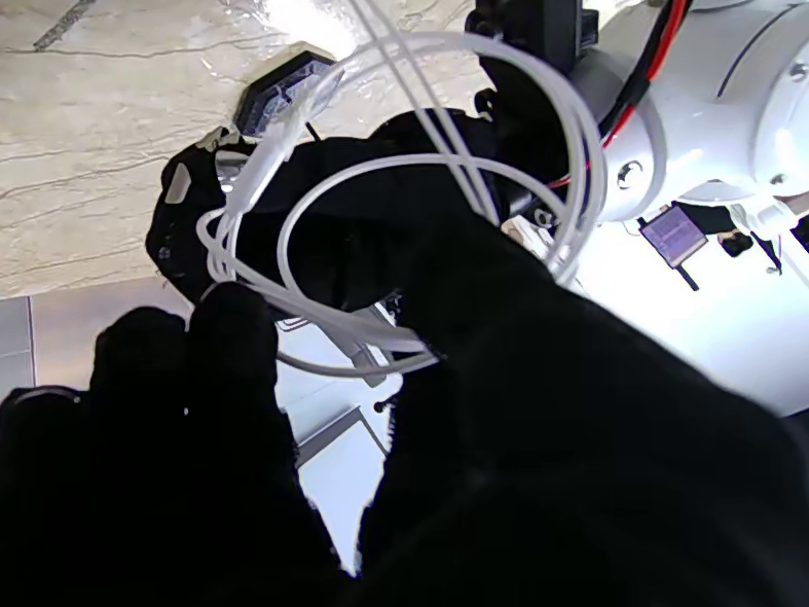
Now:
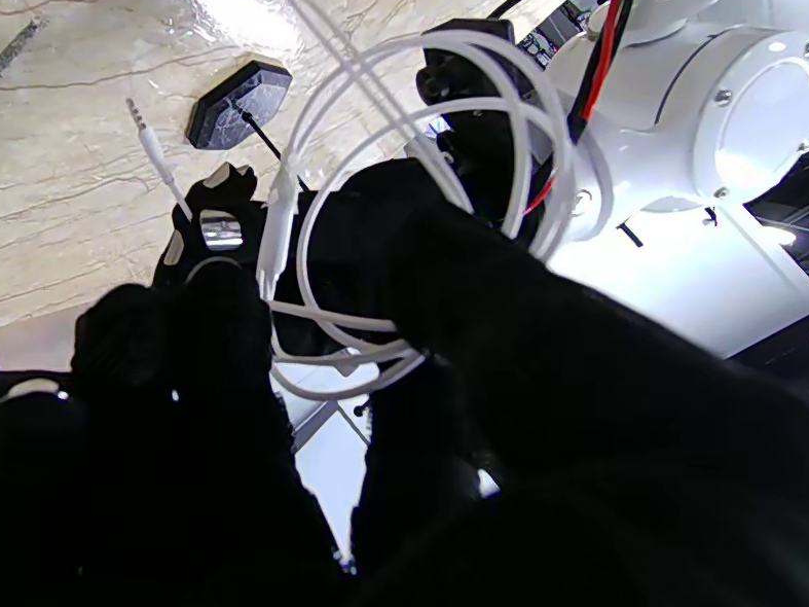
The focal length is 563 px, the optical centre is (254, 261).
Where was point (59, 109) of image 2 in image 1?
[113, 79]
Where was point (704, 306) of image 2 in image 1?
[761, 362]
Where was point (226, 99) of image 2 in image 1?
[276, 87]
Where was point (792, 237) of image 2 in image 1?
out of view
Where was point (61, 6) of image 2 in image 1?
out of view
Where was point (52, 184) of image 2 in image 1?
[100, 155]
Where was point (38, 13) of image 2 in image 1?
out of view
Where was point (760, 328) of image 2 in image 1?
out of view
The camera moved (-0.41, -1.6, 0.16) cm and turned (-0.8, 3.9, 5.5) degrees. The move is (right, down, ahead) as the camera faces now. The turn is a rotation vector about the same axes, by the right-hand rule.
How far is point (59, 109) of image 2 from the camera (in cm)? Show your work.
Same point in image 1: (113, 79)
Lens distortion: small
Corrected for the turn = (113, 79) rotated by (0.8, -3.9, -5.5) degrees = (53, 83)
Shift in y = 83 - 109 = -26 px
Pixels from centre = 83 - 261 = -178 px
Depth = (focal length * move down - pixels from centre * move ahead) / shift = (563 * (-1.6) - (-178) * 0.16) / (-26) = (-900.8 - (-28.48)) / (-26) = -872.32 / (-26) = 33.6 cm
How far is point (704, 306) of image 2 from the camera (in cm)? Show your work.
Same point in image 1: (761, 362)
Lens distortion: small
Corrected for the turn = (761, 362) rotated by (0.8, -3.9, -5.5) degrees = (701, 304)
Shift in x = 701 - 704 = -3 px, too small to triangulate
Estimated depth: about 362.3 cm
